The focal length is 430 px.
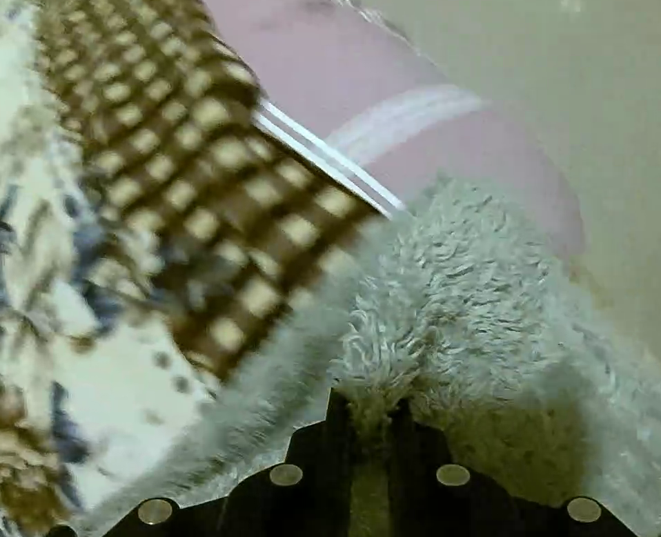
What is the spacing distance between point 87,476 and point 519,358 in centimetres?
14.8

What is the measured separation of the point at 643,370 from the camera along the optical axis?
0.337 feet

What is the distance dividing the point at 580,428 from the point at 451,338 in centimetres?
5.1

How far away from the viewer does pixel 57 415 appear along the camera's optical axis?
122 mm

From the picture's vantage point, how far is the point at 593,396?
0.341 ft

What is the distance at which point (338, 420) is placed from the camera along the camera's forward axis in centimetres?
9.4

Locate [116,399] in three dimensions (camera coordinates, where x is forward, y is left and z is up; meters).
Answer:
(0.118, 0.069, -0.041)

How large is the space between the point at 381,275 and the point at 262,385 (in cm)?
4.6

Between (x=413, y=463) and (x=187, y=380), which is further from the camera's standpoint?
(x=187, y=380)

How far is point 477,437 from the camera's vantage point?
0.106m

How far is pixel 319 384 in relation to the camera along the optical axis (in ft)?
0.369

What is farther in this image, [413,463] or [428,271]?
[428,271]

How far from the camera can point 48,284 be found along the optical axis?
5.41 inches

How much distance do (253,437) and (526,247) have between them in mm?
98

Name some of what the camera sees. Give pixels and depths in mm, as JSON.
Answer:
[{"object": "pants", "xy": [475, 297], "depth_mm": 112}]

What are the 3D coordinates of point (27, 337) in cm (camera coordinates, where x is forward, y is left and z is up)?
(13.7, 12.3, -2.6)

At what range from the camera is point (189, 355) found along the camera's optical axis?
4.87 inches
